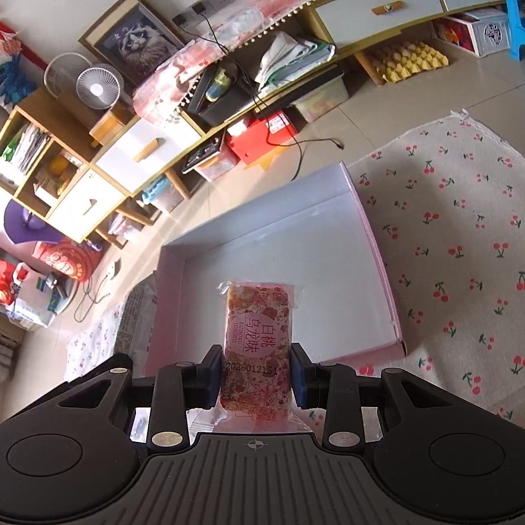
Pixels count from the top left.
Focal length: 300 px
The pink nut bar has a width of 26 millimetres.
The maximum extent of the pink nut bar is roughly 55 millimetres.
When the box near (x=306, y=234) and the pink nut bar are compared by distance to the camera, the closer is the pink nut bar.
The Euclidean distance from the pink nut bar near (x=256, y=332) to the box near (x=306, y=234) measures 213 millimetres.
